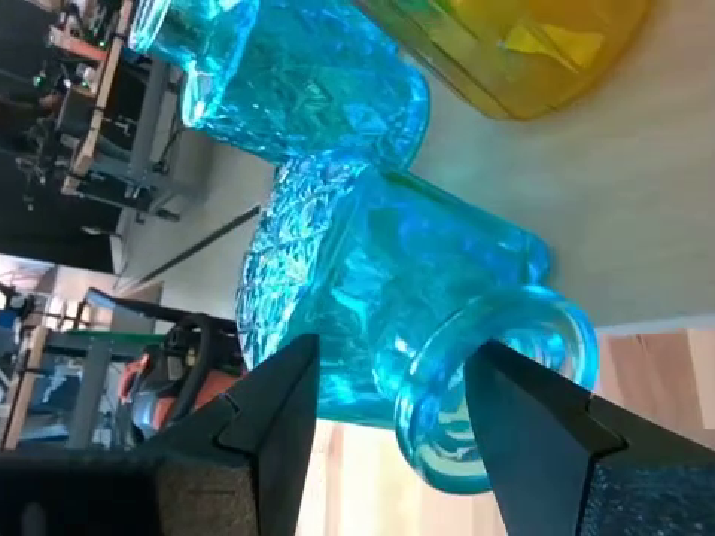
Told to pick the object farther left in the photo, which should the robot choose: the yellow vase near x=520, y=52 or the blue vase near x=388, y=270?
A: the yellow vase
B: the blue vase
B
Suppose someone exchanges the positions of the blue vase near x=388, y=270 and the yellow vase near x=520, y=52; where would the yellow vase near x=520, y=52 sit relative to the blue vase near x=388, y=270 in the photo, right or left?
A: right
B: left
B
